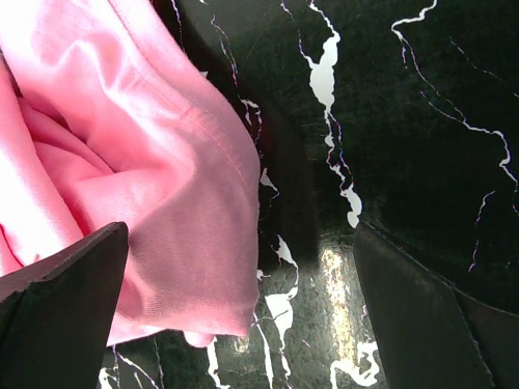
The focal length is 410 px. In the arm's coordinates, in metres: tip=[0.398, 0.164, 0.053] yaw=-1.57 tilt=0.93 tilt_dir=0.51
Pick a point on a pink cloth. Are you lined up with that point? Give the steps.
Pink cloth: at (118, 134)
Going straight down, the gripper lands at: (257, 227)
Offset right in the image ≈ -0.071 m
Offset up in the image ≈ 0.038 m
Image right, in the arm's axes = (cos(yaw), sin(yaw)) = (cos(-1.57), sin(-1.57)) = (0.001, -1.000)
Image up, in the arm's axes = (-sin(yaw), cos(yaw)) = (1.000, 0.001)
Move = offset right * image right + offset up * image up = -0.071 * (0.001, -1.000) + 0.038 * (1.000, 0.001) = (0.038, 0.071) m
New position = tip + move = (0.398, 0.164) + (0.038, 0.071) = (0.436, 0.235) m
Length of the move = sqrt(0.038^2 + 0.071^2) = 0.081 m
Lined up (within 0.02 m)? 0.081 >= 0.02, so no
